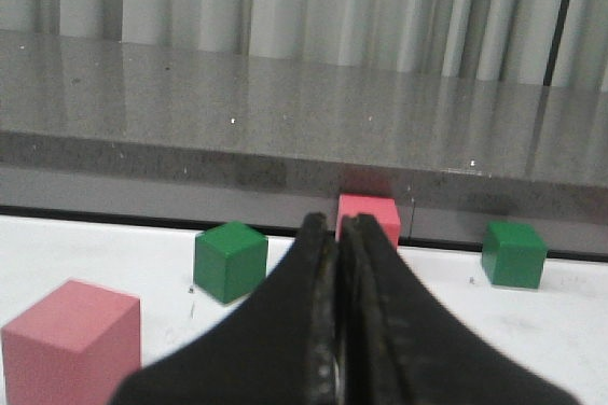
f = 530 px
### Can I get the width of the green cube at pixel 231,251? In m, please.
About 0.064 m across.

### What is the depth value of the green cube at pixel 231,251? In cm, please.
That's 46.1 cm.

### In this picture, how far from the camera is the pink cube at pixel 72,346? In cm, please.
Maybe 32.2 cm.

